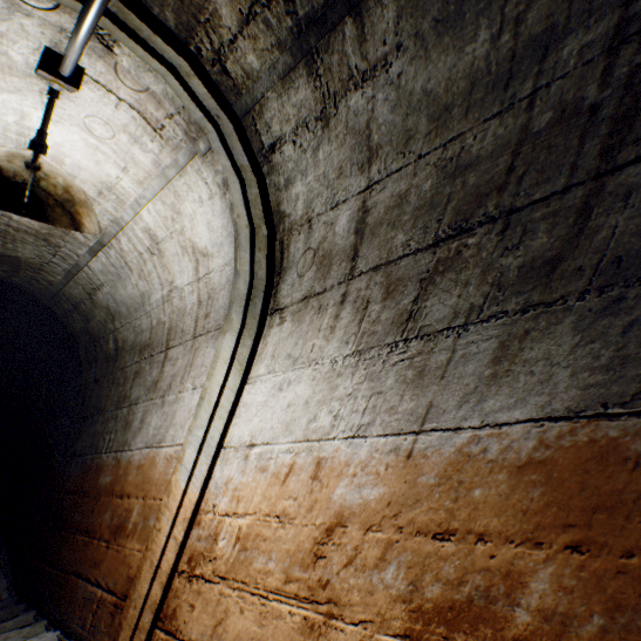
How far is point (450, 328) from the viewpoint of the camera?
1.11m

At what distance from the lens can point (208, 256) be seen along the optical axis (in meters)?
1.85

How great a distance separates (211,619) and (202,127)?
6.50 feet

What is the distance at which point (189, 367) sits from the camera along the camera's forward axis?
2043 millimetres

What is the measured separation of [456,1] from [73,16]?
1050mm

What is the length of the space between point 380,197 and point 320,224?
0.26 m

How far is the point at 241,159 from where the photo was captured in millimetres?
1363

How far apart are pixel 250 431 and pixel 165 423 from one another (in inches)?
30.1

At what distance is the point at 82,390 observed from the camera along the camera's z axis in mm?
3104

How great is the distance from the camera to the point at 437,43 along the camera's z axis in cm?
101

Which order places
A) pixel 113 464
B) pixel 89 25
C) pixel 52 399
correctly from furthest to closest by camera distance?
pixel 52 399
pixel 113 464
pixel 89 25

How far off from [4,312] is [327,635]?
15.3 ft

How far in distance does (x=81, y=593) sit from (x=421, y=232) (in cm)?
312

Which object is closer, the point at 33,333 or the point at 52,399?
the point at 52,399

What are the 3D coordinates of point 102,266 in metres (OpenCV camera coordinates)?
(-1.32, -0.33, 2.24)

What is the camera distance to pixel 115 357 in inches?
105

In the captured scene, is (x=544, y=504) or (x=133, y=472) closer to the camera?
(x=544, y=504)

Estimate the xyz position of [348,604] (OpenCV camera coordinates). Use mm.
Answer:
(87, 885, 1176)

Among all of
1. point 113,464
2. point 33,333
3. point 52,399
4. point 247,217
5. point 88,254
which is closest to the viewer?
point 247,217

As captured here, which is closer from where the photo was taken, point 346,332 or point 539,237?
point 539,237

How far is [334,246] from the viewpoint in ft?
4.61

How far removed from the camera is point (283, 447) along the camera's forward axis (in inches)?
58.1

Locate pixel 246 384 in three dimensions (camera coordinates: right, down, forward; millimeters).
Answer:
(-336, 291, 1694)
